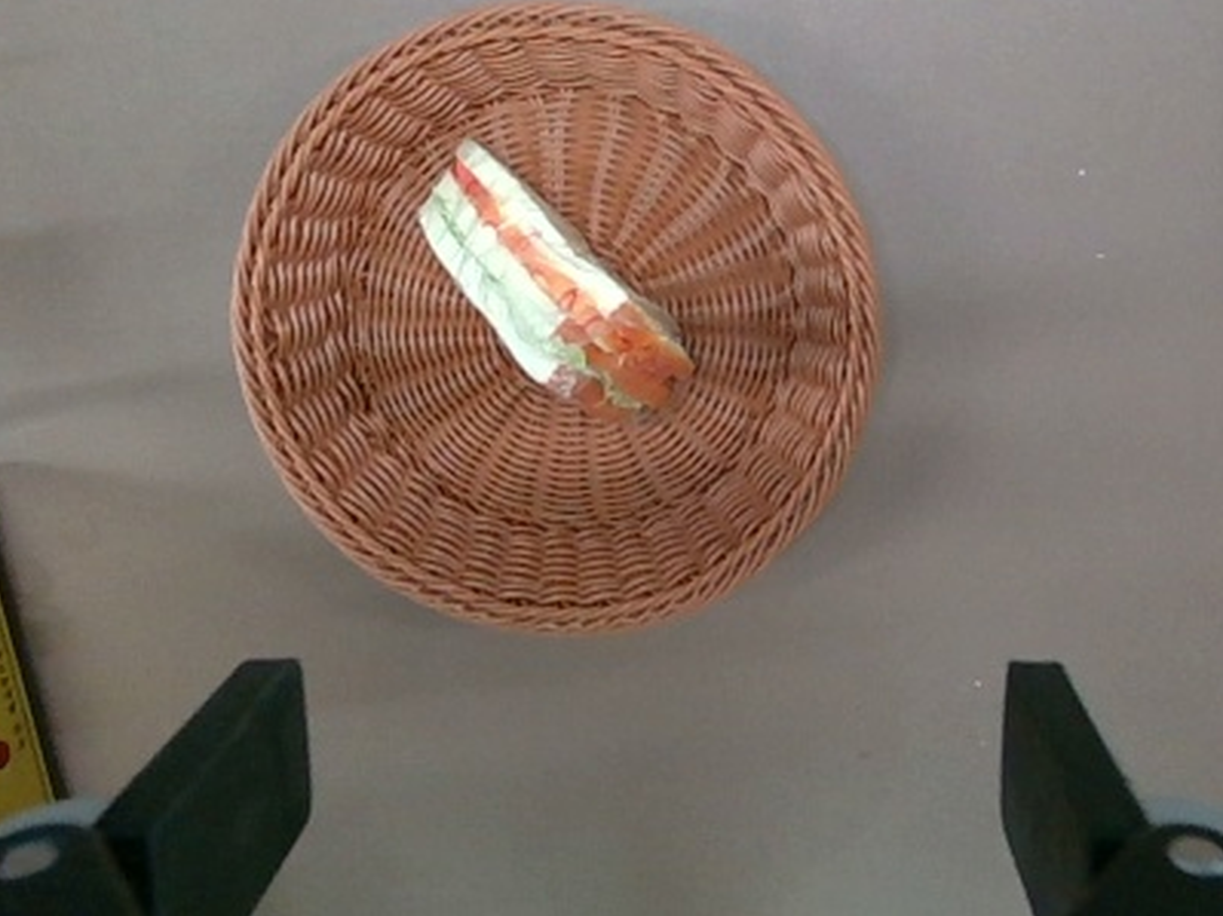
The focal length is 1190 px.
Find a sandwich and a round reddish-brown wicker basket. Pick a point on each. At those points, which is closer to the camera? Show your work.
Sandwich: pixel (553, 280), depth: about 48.5 cm
Round reddish-brown wicker basket: pixel (332, 439), depth: about 56.8 cm
Compare the depths: 48.5 < 56.8
Closer to the camera: sandwich
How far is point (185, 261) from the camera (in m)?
0.584
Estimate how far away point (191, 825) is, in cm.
11.7
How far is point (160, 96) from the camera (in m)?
0.569
